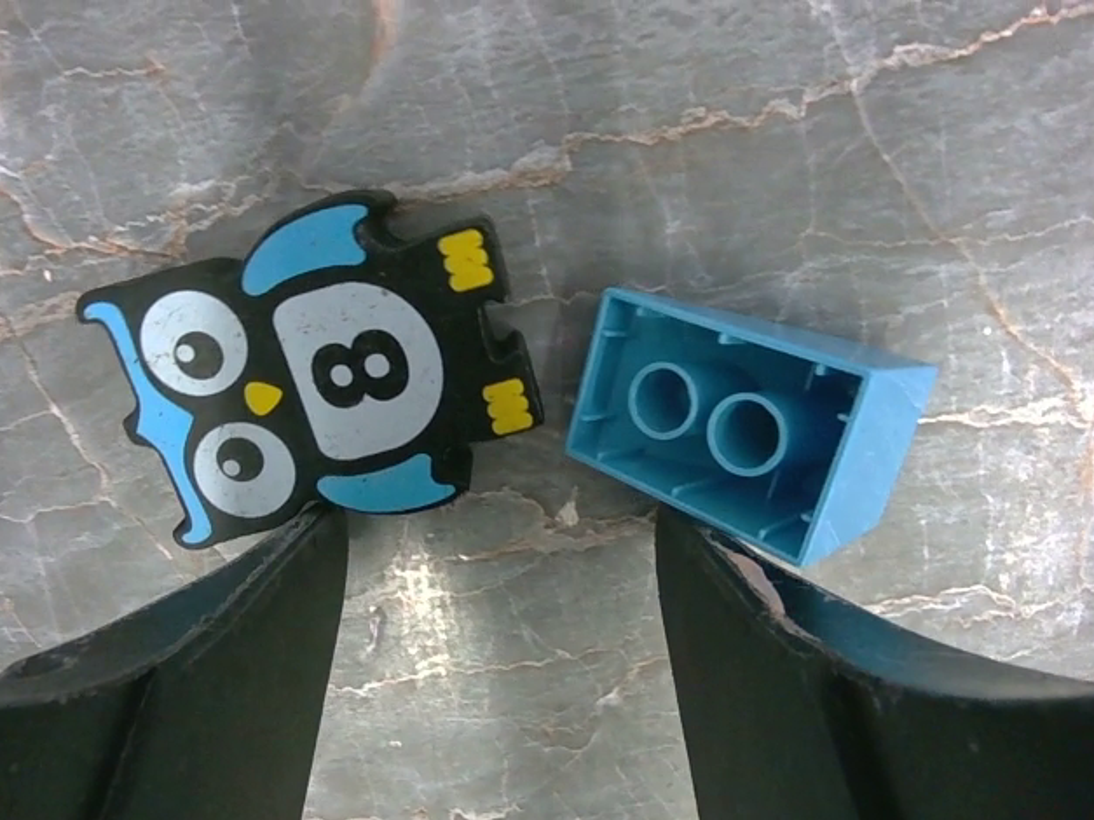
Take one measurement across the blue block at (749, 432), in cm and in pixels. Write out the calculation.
Actual span ≈ 5.9 cm
Edge pixels: (581, 384), (897, 474)
Span in pixels = sqrt((897 - 581)^2 + (474 - 384)^2) = 329 px
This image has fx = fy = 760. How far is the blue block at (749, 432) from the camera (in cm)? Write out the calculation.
Distance from the camera = focal length * actual span / span in pixels = 760 * 5.9 / 329 = 13.6 cm
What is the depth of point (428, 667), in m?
0.162
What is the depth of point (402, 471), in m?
0.139
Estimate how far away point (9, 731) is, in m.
0.049
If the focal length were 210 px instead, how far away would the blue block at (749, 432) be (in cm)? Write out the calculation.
Distance from the camera = focal length * actual span / span in pixels = 210 * 5.9 / 329 = 3.8 cm
